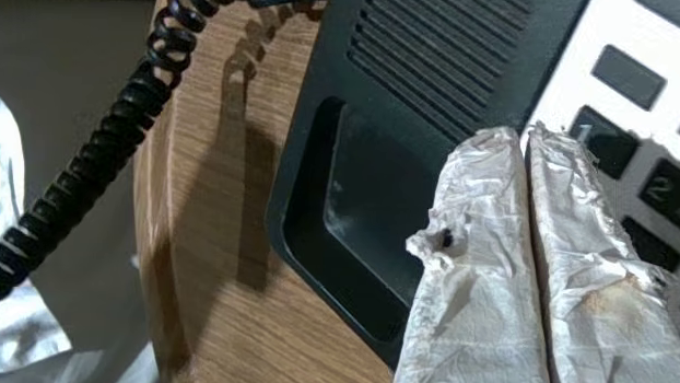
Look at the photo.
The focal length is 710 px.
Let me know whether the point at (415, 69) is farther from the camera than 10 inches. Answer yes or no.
no
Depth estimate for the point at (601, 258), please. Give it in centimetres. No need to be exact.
9 centimetres
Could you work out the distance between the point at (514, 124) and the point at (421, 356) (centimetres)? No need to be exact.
9 centimetres
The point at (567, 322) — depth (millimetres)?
82 millimetres
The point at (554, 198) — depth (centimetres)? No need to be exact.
10 centimetres
